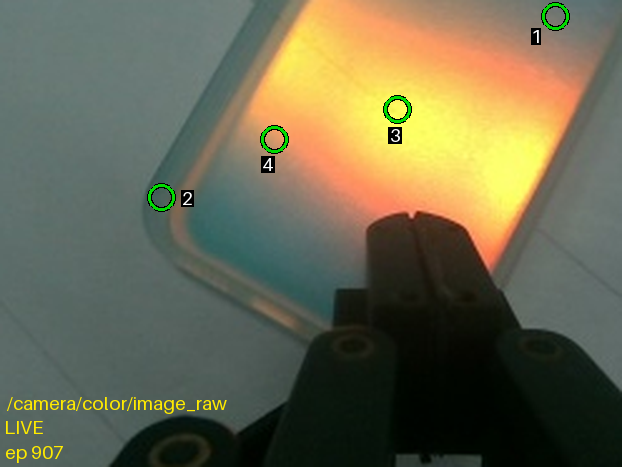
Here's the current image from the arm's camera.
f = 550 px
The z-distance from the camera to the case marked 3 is 0.119 m.
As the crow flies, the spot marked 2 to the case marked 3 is 0.058 m.
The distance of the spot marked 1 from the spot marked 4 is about 0.068 m.
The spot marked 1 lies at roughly 0.114 m from the camera.
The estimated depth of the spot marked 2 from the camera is 0.130 m.
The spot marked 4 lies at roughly 0.125 m from the camera.
